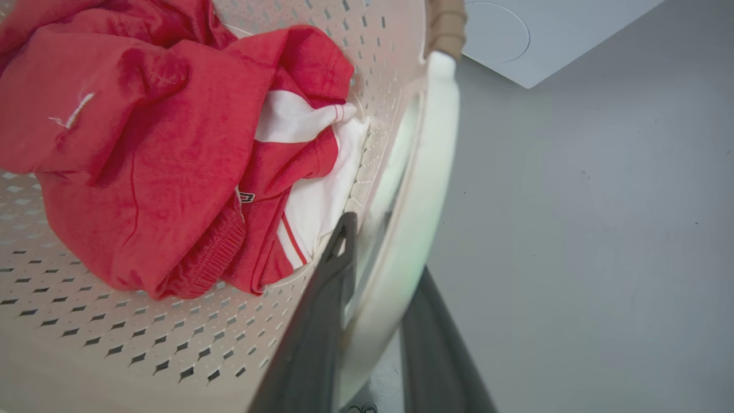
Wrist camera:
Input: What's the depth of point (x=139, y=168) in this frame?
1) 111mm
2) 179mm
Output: 2
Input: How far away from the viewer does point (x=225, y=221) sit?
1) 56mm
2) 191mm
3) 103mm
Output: 2
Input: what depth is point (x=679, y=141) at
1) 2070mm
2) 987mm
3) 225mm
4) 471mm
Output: 4
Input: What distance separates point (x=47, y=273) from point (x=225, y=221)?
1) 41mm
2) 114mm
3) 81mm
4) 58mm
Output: 2
